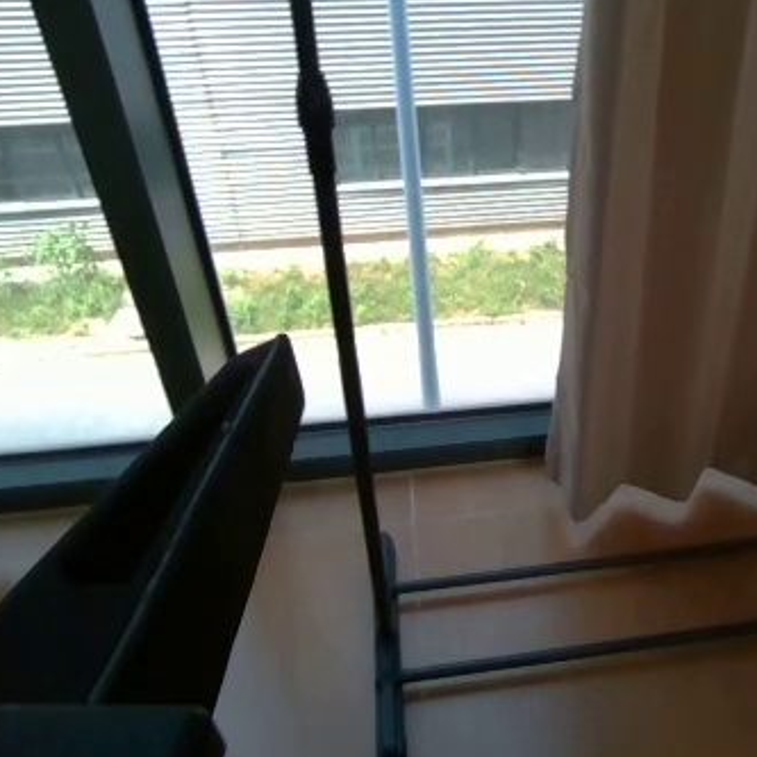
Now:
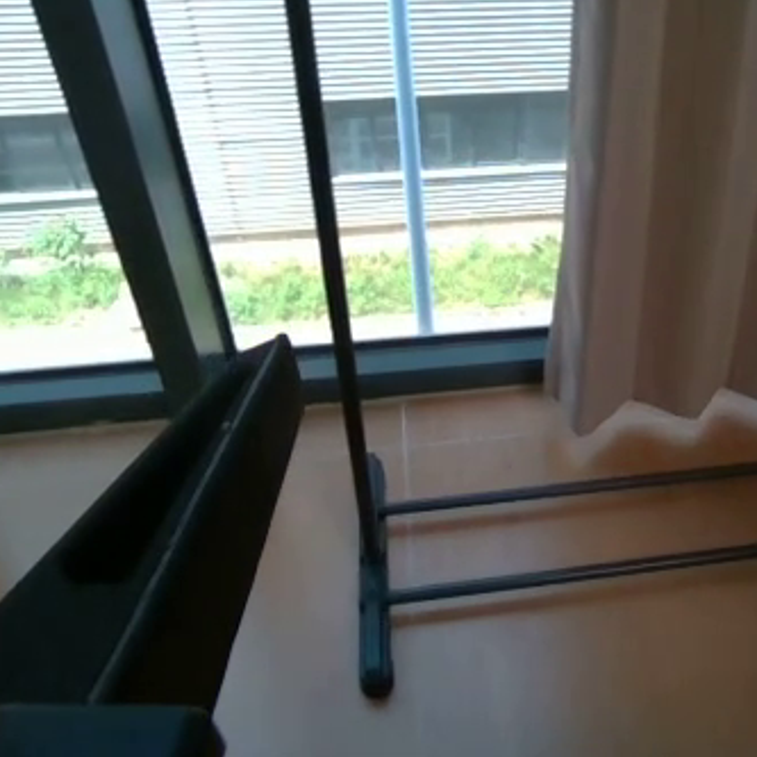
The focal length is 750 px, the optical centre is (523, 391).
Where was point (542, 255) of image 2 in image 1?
[541, 263]
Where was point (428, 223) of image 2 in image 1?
[429, 232]
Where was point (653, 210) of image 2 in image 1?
[652, 278]
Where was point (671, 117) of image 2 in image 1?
[675, 196]
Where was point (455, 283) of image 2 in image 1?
[455, 291]
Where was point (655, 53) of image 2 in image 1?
[664, 135]
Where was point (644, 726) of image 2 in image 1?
out of view
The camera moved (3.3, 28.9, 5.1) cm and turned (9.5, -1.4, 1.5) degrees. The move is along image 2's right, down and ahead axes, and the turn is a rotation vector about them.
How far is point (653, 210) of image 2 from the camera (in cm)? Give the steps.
In image 1: (652, 278)
Lens distortion: small
Without the rotation = (652, 278) rotated by (-9.5, 1.4, -1.5) degrees = (668, 399)
Parallax in y = 399 − 210 = 189 px
Pixels from centre = 399 − 391 = 8 px
Depth = (focal length × move down − pixels from centre × move ahead) / parallax = (750 × 28.9 − 8 × 5.1) / 189 = (21675 − 40.8) / 189 = 21634.2 / 189 = 114.5 cm
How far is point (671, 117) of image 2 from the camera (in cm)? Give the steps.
In image 1: (675, 196)
Lens distortion: small
Without the rotation = (675, 196) rotated by (-9.5, 1.4, -1.5) degrees = (686, 320)
Parallax in y = 320 − 117 = 203 px
Pixels from centre = 320 − 391 = -71 px
Depth = (focal length × move down − pixels from centre × move ahead) / parallax = (750 × 28.9 − (-71) × 5.1) / 203 = (21675 − (-362.1)) / 203 = 22037.1 / 203 = 108.6 cm
